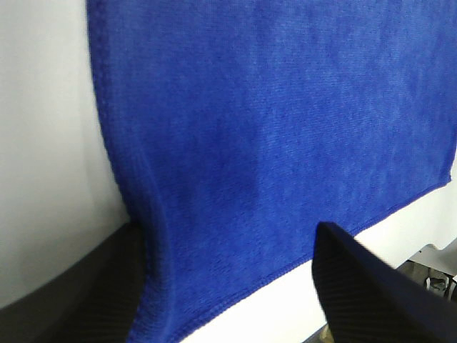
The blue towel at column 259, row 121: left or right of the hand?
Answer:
right
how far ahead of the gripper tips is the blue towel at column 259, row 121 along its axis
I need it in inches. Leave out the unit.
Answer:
2
